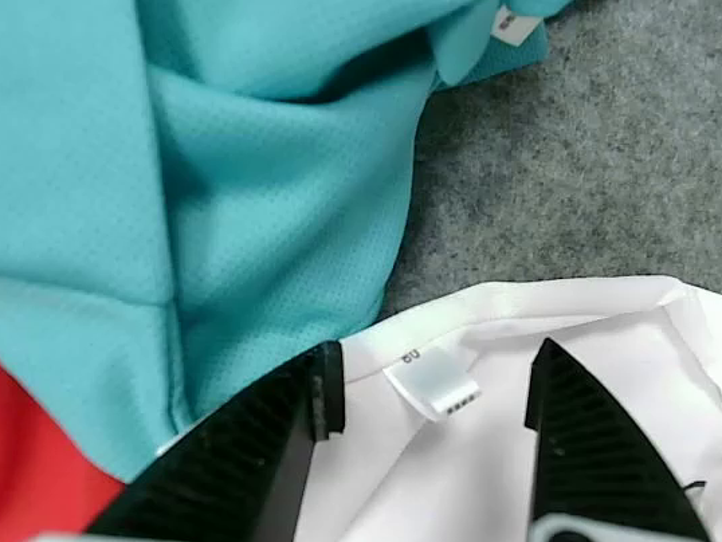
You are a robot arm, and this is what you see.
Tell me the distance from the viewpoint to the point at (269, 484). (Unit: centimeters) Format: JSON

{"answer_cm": 9.1}

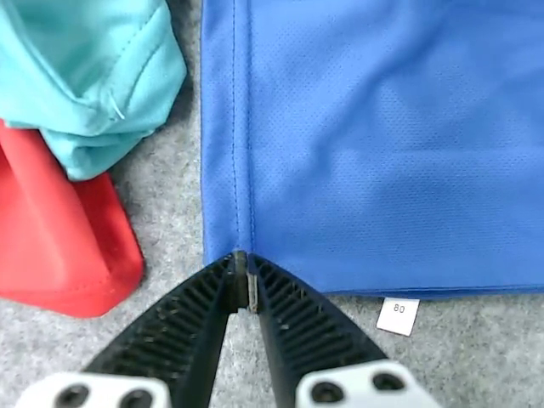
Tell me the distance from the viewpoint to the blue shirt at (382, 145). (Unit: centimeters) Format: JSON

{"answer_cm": 14.6}

